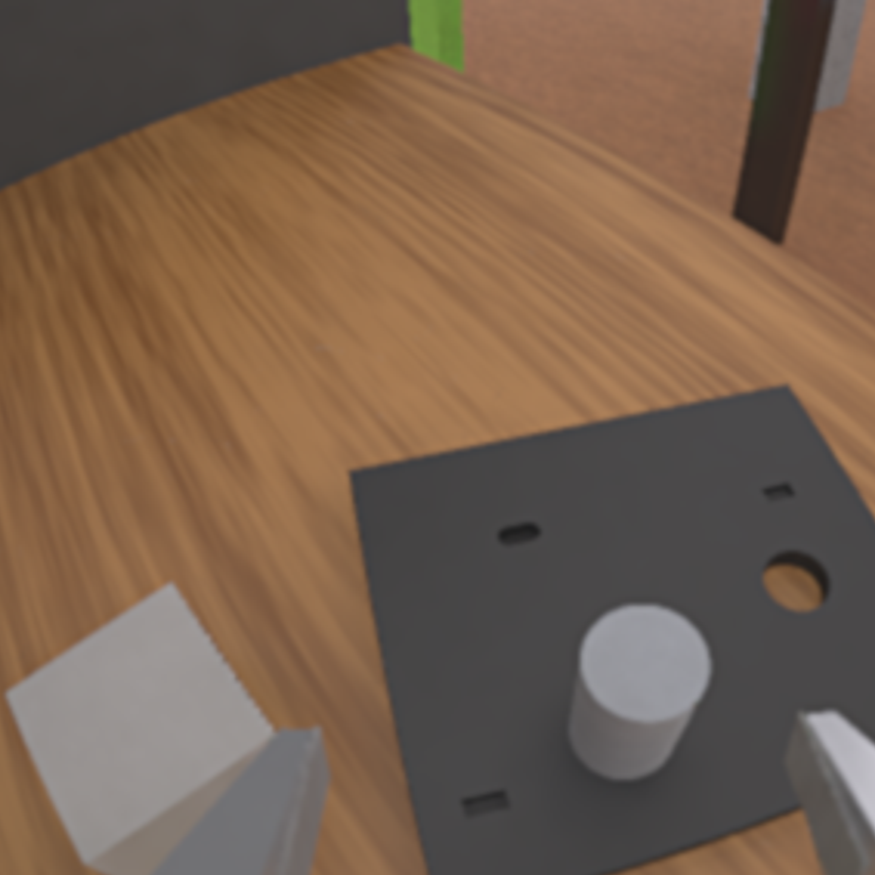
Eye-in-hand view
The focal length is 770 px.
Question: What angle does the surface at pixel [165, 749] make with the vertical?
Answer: About 90°

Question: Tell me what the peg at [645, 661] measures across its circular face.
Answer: About 1.2 inches

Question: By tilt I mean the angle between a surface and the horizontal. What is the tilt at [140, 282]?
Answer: About 0°

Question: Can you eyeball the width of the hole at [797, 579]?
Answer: About 1.0 inches

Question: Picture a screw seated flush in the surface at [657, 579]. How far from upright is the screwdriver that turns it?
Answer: About 0°

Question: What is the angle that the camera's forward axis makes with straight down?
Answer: About 42°

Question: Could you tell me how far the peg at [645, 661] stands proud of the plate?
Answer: About 1.8 inches

